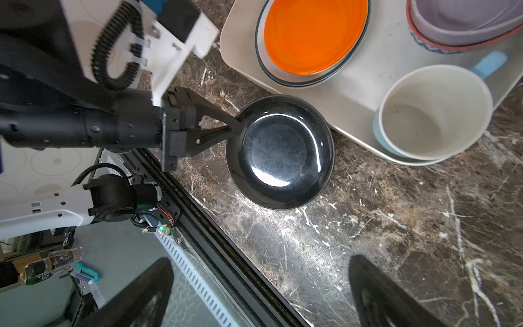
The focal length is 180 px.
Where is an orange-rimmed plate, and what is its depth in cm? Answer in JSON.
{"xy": [313, 31], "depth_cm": 29.1}
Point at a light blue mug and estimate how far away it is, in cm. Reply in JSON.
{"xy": [433, 115], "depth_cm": 23.4}
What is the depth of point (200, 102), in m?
0.200
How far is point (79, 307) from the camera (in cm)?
60.2
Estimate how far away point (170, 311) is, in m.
0.456
